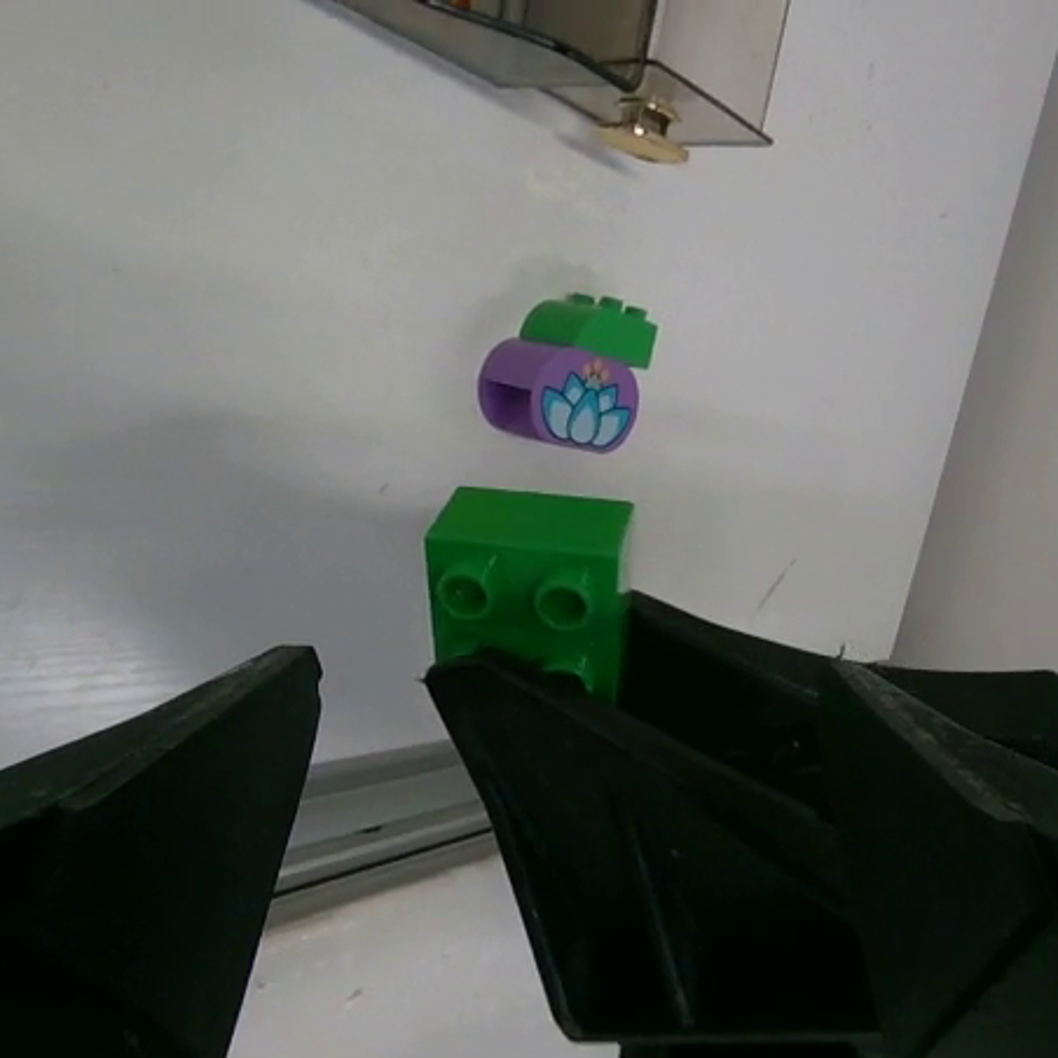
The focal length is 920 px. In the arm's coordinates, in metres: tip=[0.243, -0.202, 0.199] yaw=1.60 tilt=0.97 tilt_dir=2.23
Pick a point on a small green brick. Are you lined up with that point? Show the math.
Small green brick: at (523, 562)
Going straight down, the gripper lands at: (555, 670)
Gap right in the picture ~ -0.002 m
Gap up in the picture ~ 0.019 m
Picture right, in the arm's axes = (cos(yaw), sin(yaw)) = (cos(1.60), sin(1.60)) = (-0.029, 1.000)
Picture up, in the arm's axes = (-sin(yaw), cos(yaw)) = (-1.000, -0.029)
Move = gap right * picture right + gap up * picture up = -0.002 * (-0.029, 1.000) + 0.019 * (-1.000, -0.029) = (-0.019, -0.003) m
Goal = tip + move = (0.243, -0.202) + (-0.019, -0.003) = (0.224, -0.205) m
Distance to move = sqrt((-0.019)**2 + (-0.003)**2) = 0.019 m
Lined up (within 0.02 m)? 0.019 < 0.02, so yes
